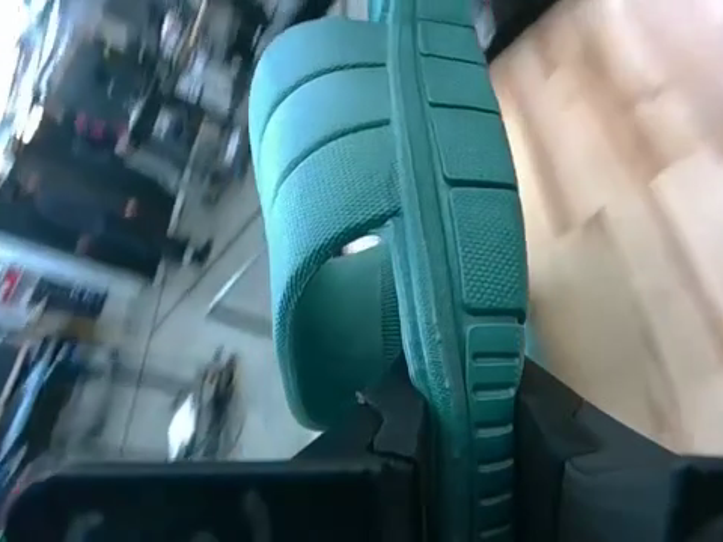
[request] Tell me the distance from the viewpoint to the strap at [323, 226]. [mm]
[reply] about 89 mm
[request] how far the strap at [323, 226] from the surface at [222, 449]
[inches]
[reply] about 120.8 in
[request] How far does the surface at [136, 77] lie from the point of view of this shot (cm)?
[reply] about 382.9 cm
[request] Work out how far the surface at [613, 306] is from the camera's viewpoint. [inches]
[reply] about 13.6 in
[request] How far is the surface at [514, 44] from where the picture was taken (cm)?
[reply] about 55.1 cm
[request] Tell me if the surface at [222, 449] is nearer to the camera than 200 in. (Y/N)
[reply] Y
